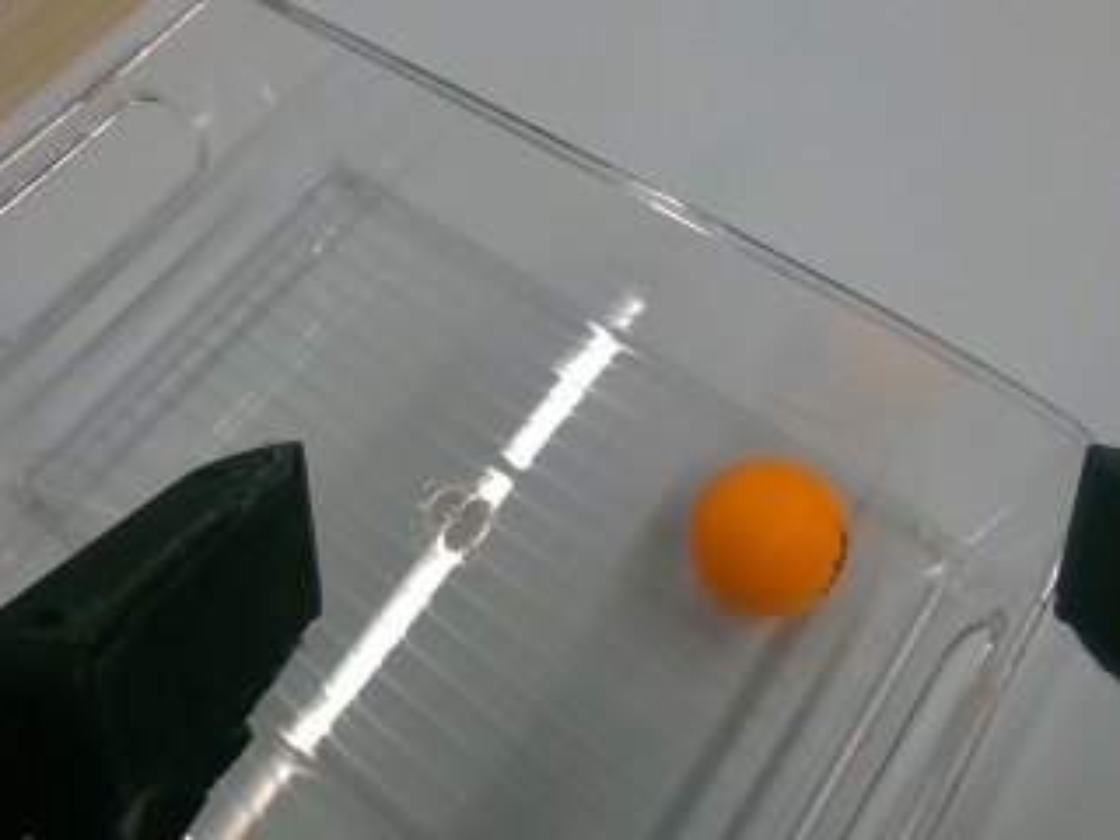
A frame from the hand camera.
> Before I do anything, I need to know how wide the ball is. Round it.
Looks like 4cm.
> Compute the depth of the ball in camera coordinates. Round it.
Its depth is about 18cm.
